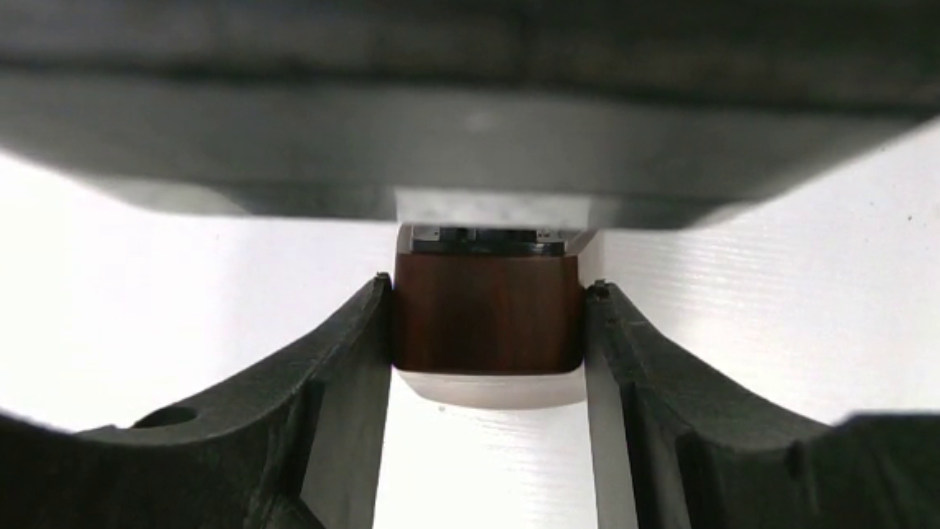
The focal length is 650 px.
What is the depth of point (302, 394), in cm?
8.4
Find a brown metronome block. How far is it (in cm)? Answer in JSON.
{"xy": [471, 313], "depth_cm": 12.8}
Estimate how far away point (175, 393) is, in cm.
32.1
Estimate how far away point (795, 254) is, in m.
0.327
